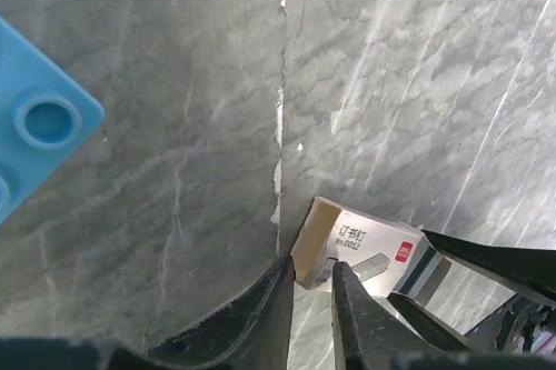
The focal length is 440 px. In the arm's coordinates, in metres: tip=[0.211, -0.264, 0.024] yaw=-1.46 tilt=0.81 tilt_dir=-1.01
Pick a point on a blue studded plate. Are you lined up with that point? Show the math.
Blue studded plate: at (21, 137)
Where the gripper would land if lowered vertically: (310, 267)
Gap right in the picture ≈ -0.067 m
Gap up in the picture ≈ 0.069 m
Picture right, in the arm's axes = (cos(yaw), sin(yaw)) = (cos(-1.46), sin(-1.46)) = (0.111, -0.994)
Picture up, in the arm's axes = (-sin(yaw), cos(yaw)) = (0.994, 0.111)
Move = gap right × picture right + gap up × picture up = -0.067 × (0.111, -0.994) + 0.069 × (0.994, 0.111) = (0.061, 0.074) m
New position = tip + move = (0.211, -0.264) + (0.061, 0.074) = (0.272, -0.190) m
Length of the move = √(0.061² + 0.074²) = 0.096 m
Lined up (within 0.02 m)? 0.096 ≥ 0.02, so no
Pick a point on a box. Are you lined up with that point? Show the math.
Box: at (358, 248)
Where the gripper would land if lowered vertically: (310, 267)
Gap right in the picture ≈ 0.021 m
Gap up in the picture ≈ 0.000 m
Picture right, in the arm's axes = (cos(yaw), sin(yaw)) = (cos(-1.46), sin(-1.46)) = (0.111, -0.994)
Picture up, in the arm's axes = (-sin(yaw), cos(yaw)) = (0.994, 0.111)
Move = gap right × picture right + gap up × picture up = 0.021 × (0.111, -0.994) + 0.000 × (0.994, 0.111) = (0.002, -0.021) m
New position = tip + move = (0.211, -0.264) + (0.002, -0.021) = (0.213, -0.285) m
Length of the move = √(0.002² + (-0.021)²) = 0.021 m
Lined up (within 0.02 m)? 0.021 ≥ 0.02, so no
